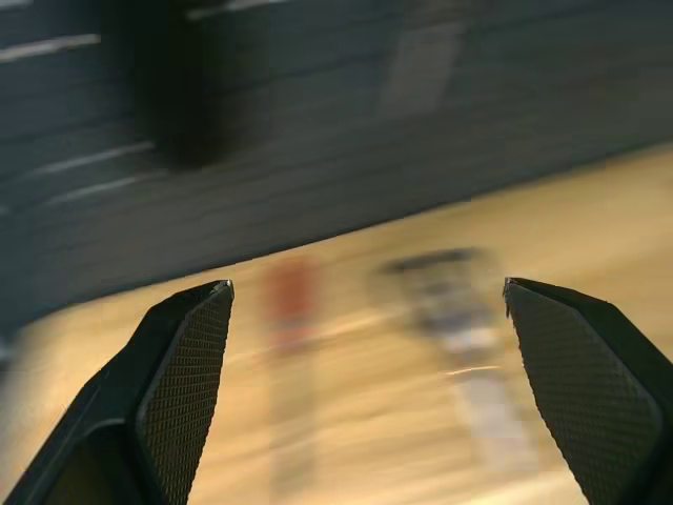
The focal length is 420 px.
[request] How much distance lies between point (605, 334) and point (25, 345), point to point?
(A) 15.9 in (B) 26.0 in (C) 9.7 in
[reply] A
[request] Would you say point (605, 334) or point (25, 345) is farther from the camera?
(A) point (605, 334) (B) point (25, 345)
[reply] B
[request] Distance of point (386, 370) from the lens?
(A) 7.8 in (B) 5.4 in (C) 11.3 in
[reply] C
[request] Where along the depth axis is point (228, 166), counting from the camera?
(A) 11.4 in (B) 24.2 in (C) 16.6 in
[reply] A
